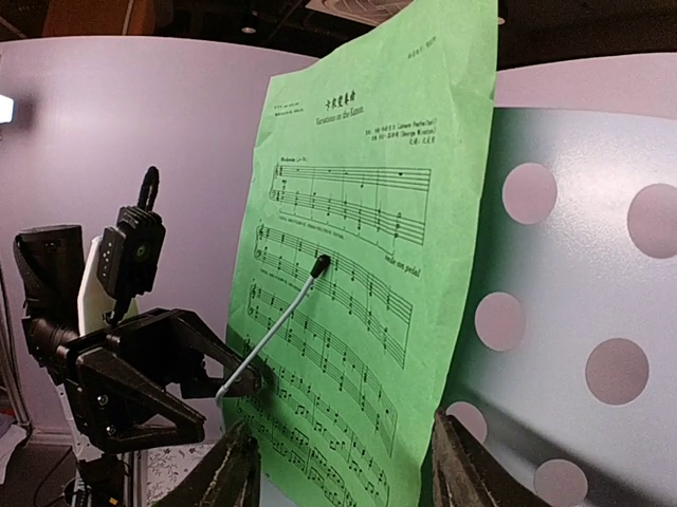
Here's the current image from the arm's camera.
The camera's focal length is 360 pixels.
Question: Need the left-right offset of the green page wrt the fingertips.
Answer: 1.2 centimeters to the right.

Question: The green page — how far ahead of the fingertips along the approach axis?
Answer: Approximately 9.0 centimeters.

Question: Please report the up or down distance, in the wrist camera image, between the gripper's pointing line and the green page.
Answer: 6.0 centimeters up.

